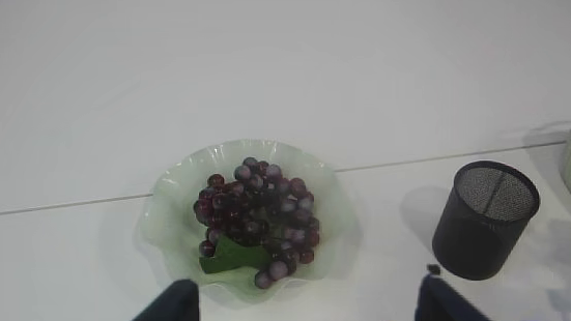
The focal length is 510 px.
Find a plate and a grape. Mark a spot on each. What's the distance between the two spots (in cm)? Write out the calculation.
Plate: pixel (169, 226), depth ≈ 54.6 cm
Grape: pixel (206, 247), depth ≈ 52.6 cm
Offset in the image plane ≈ 4.8 cm
Depth offset = 54.6 − 52.6 = 2.0 cm
Total distance = √(offset in the image plane² + depth offset²) = √(4.8² + 2.0²) = 5.2 cm
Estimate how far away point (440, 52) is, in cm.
84.9
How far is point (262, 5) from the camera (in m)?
0.933
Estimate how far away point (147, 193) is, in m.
0.622
